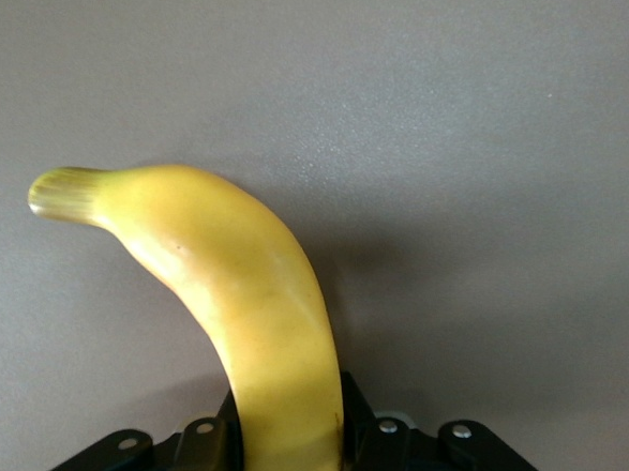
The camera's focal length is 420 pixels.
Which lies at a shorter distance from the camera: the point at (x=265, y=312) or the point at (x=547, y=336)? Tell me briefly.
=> The point at (x=265, y=312) is closer to the camera.
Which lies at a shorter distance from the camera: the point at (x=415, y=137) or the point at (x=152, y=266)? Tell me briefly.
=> The point at (x=152, y=266) is closer to the camera.
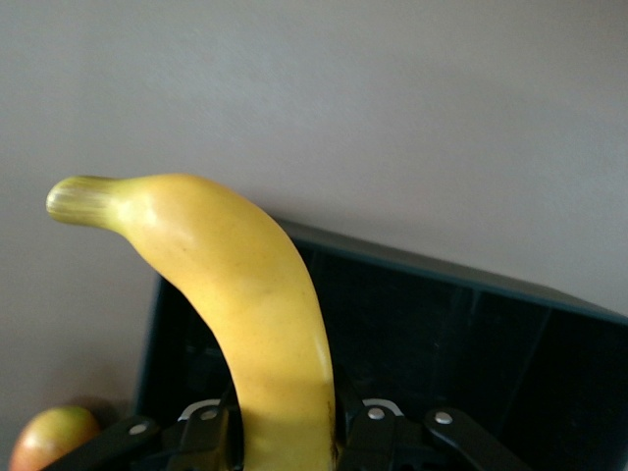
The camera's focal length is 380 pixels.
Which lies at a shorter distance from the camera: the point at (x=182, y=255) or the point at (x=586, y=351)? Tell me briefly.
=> The point at (x=182, y=255) is closer to the camera.
